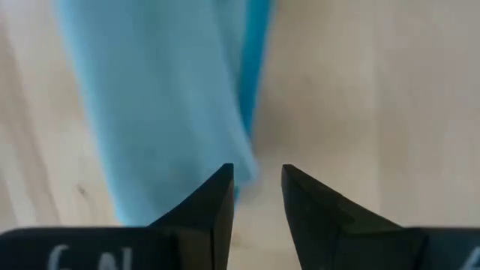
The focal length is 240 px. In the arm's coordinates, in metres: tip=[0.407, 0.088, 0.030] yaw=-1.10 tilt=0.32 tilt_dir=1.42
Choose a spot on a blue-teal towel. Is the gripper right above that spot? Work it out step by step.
Blue-teal towel: pixel (166, 53)
Spot straight below the gripper: (274, 156)
Offset right in the image ≈ -0.067 m
Offset up in the image ≈ 0.061 m
Image right, in the arm's axes = (cos(yaw), sin(yaw)) = (cos(-1.10), sin(-1.10)) = (0.454, -0.891)
Image up, in the arm's axes = (-sin(yaw), cos(yaw)) = (0.891, 0.454)
Move = offset right × image right + offset up × image up = -0.067 × (0.454, -0.891) + 0.061 × (0.891, 0.454) = (0.024, 0.087) m
Goal = tip + move = (0.407, 0.088) + (0.024, 0.087) = (0.431, 0.175) m
Distance to move = √(0.024² + 0.087²) = 0.090 m
Lined up (within 0.02 m)? 0.090 ≥ 0.02, so no
